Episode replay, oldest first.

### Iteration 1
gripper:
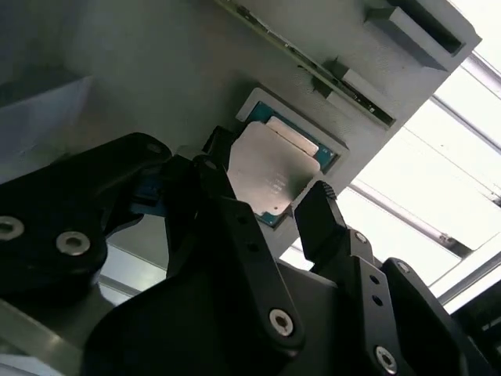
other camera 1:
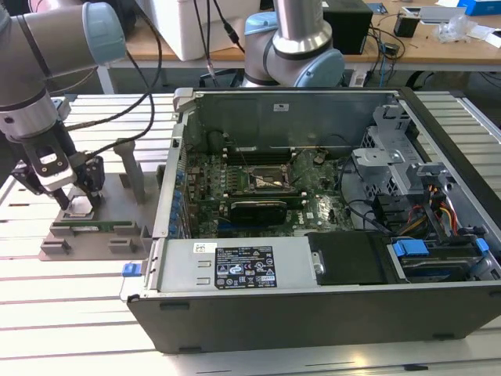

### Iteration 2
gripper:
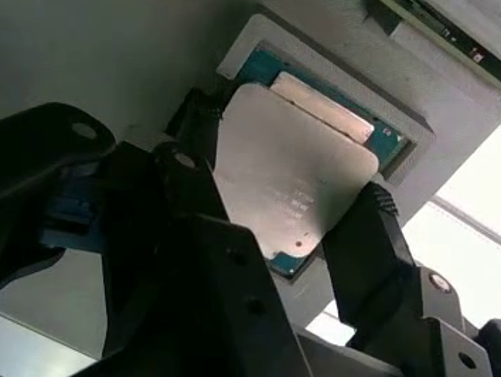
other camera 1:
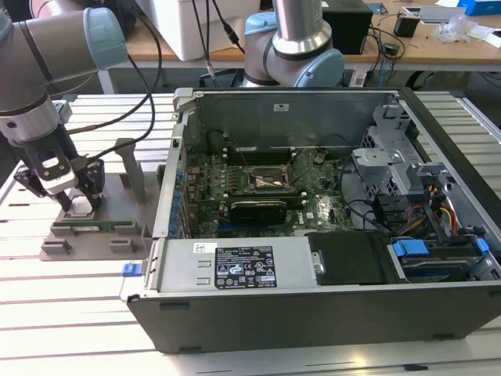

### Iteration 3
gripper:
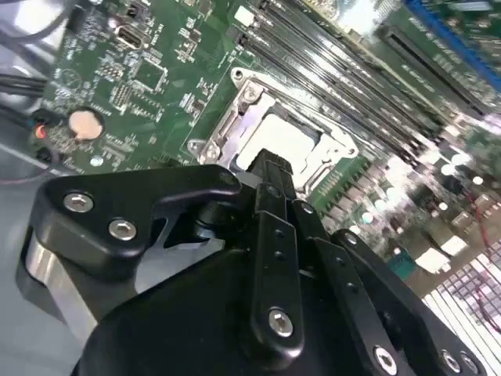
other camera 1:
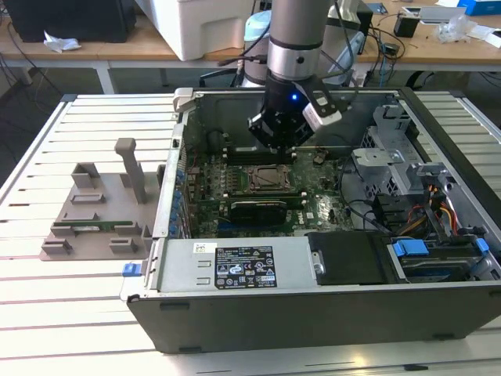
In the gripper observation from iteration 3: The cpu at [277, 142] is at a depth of 20.7 cm.
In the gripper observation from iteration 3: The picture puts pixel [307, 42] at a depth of 18.2 cm.
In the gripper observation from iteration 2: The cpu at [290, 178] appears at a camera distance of 14.9 cm.
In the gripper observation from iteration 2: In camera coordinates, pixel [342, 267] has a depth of 14.7 cm.
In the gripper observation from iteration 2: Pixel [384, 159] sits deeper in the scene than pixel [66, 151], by 4.9 cm.
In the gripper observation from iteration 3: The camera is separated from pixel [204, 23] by 17.7 cm.
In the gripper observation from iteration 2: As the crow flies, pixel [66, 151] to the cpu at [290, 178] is 6.6 cm.
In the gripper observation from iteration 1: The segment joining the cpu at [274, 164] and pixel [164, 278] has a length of 12.5 cm.
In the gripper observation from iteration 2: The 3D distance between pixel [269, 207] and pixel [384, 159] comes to 3.3 cm.
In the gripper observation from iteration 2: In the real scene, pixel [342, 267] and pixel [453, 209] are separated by 5.0 cm, point to point.
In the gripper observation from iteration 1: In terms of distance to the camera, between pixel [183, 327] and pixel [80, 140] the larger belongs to pixel [80, 140].
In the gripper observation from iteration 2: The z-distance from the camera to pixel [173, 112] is 15.5 cm.
